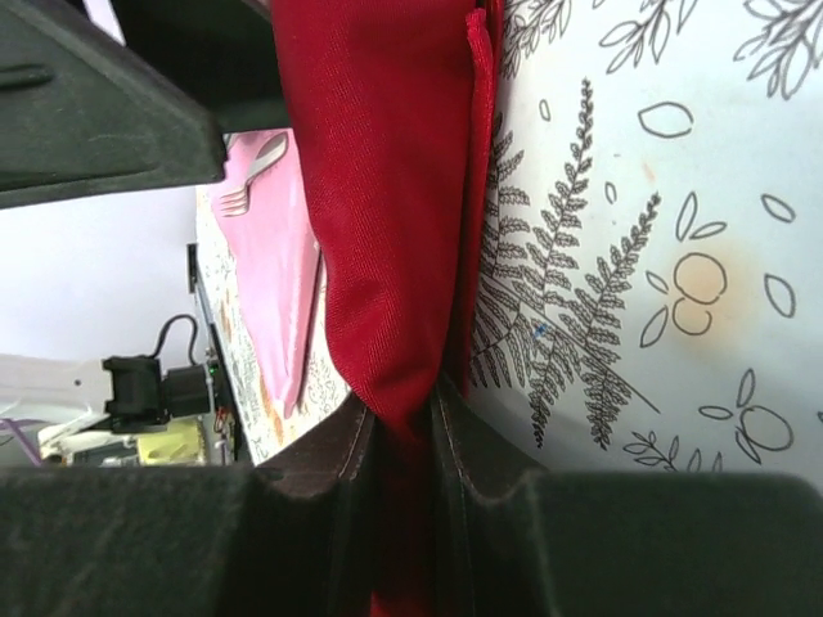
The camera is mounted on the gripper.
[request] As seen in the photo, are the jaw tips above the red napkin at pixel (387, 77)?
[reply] No.
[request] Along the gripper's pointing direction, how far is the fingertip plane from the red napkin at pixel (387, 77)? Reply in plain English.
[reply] The forward distance from the fingertips along the tool axis to the red napkin at pixel (387, 77) is 1.0 inches.
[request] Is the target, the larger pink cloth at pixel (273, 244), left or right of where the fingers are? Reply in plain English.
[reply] Aligning the TCP with the larger pink cloth at pixel (273, 244) requires a shift to the left.
